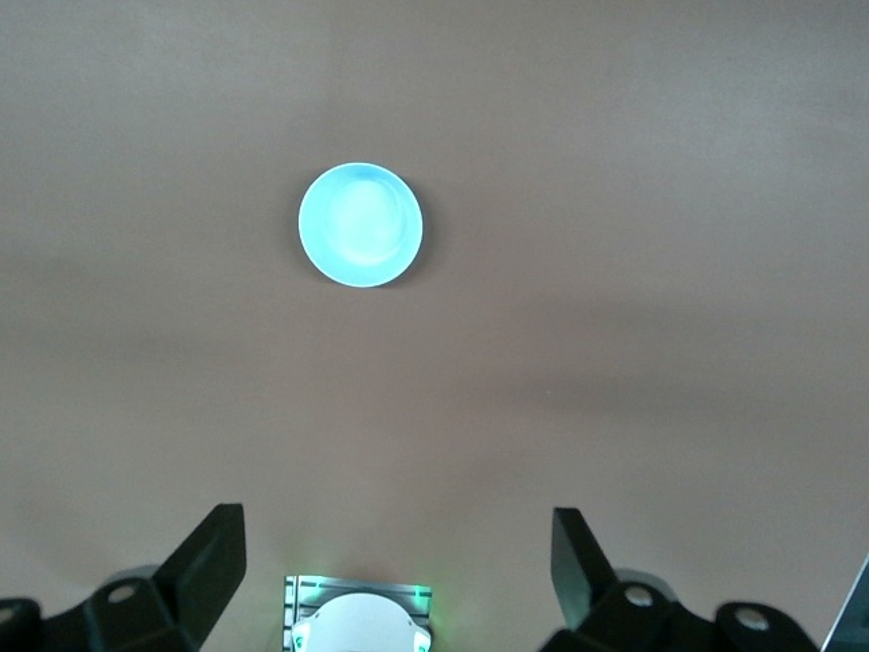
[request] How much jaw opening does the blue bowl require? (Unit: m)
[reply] 0.120
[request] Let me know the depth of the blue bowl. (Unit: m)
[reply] 0.548
